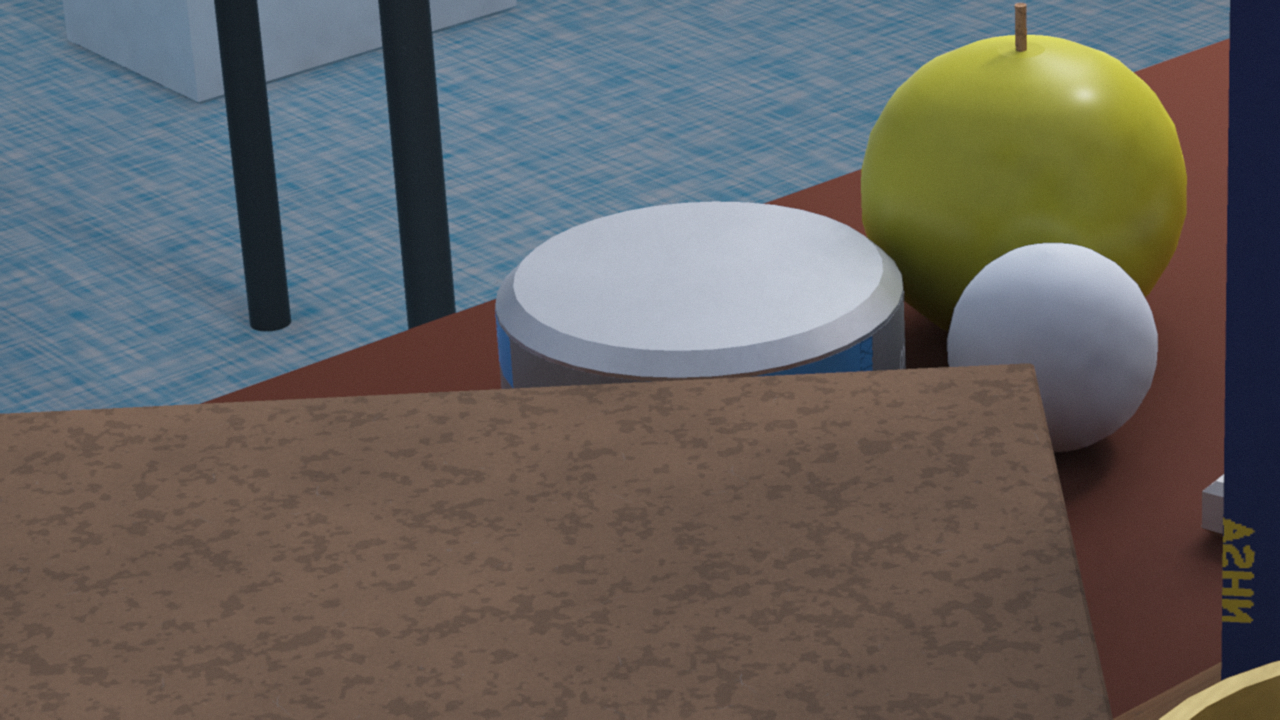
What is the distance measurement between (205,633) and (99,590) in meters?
0.026

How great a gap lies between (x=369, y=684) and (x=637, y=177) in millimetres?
2071

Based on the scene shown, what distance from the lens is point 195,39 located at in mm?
2804

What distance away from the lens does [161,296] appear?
249.1cm

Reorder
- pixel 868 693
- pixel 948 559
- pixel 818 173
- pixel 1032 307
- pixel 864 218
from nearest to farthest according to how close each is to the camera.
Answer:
pixel 868 693
pixel 948 559
pixel 1032 307
pixel 864 218
pixel 818 173

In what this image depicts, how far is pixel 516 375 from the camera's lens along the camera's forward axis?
743 mm

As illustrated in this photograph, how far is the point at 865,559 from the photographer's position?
60.6cm

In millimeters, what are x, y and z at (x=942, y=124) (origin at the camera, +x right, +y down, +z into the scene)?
(64, -50, 764)

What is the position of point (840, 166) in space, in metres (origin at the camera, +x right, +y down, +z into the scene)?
(0.146, -0.141, 2.637)

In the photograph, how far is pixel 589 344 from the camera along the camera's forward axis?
0.725 meters

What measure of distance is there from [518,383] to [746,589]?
0.154m

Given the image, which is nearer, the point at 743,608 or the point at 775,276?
the point at 743,608

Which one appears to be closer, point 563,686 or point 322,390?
point 563,686

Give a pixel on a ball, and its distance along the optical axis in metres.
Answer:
(1062, 335), 0.721 metres

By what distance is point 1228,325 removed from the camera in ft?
1.782

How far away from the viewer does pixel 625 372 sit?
720 mm

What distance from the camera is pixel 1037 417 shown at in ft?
2.137
